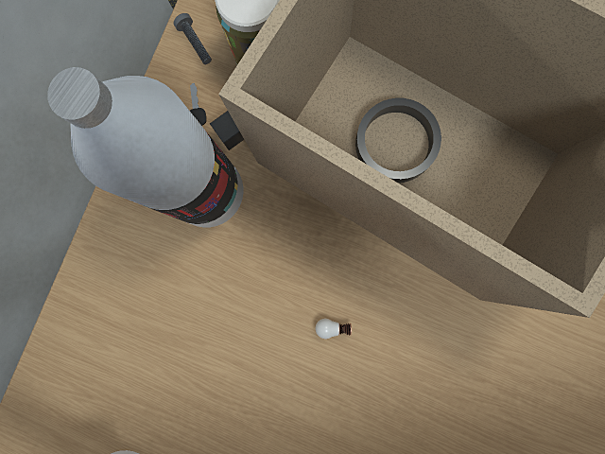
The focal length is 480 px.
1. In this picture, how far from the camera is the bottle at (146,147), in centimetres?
approx. 30.6 centimetres
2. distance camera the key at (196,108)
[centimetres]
approx. 57.6 centimetres
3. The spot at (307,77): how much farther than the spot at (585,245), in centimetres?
approx. 14.3 centimetres
